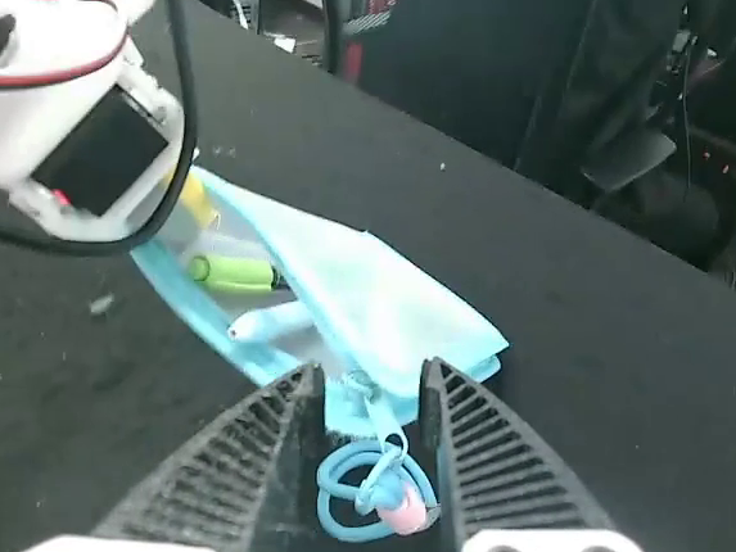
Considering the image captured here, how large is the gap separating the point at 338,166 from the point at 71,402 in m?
0.251

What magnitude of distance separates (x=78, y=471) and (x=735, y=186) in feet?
4.061

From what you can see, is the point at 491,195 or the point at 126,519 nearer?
the point at 126,519

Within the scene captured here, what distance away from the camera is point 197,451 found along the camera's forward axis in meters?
0.096

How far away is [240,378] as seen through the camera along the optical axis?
30.1 cm

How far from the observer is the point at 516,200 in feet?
1.484

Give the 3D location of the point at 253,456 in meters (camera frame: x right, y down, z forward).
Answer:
(-0.019, 0.030, 0.097)

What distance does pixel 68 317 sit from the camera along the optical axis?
0.310 meters

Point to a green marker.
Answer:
[239,275]

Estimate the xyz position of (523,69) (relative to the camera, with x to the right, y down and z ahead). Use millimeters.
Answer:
(184, -244, 691)

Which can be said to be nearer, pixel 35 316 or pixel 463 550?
pixel 463 550

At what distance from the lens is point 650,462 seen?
30.9 centimetres

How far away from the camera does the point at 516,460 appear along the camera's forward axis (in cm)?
9.3

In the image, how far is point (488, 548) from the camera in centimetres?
7.6

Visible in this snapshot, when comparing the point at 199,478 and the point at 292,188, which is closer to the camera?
the point at 199,478

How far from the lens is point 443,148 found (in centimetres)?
48.8

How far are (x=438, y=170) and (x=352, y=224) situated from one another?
0.103m

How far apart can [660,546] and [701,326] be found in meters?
0.166
